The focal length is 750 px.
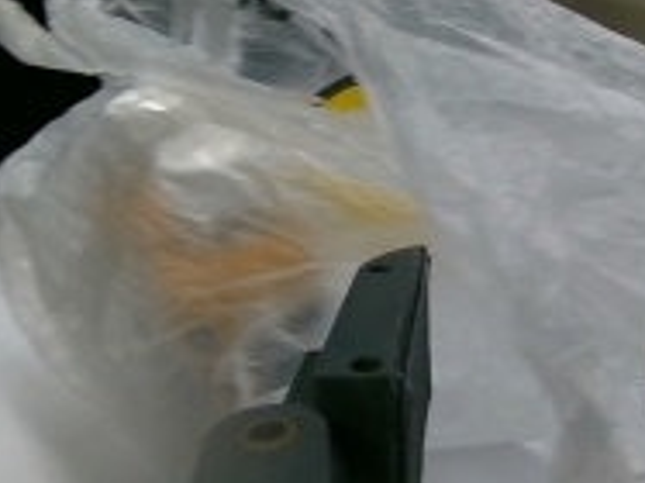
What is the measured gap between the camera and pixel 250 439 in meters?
0.067

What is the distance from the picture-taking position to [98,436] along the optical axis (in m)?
0.390

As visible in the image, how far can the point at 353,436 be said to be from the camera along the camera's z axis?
0.073m

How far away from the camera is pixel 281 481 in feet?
0.200

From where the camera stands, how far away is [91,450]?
383 mm

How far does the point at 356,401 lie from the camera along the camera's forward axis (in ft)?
0.237
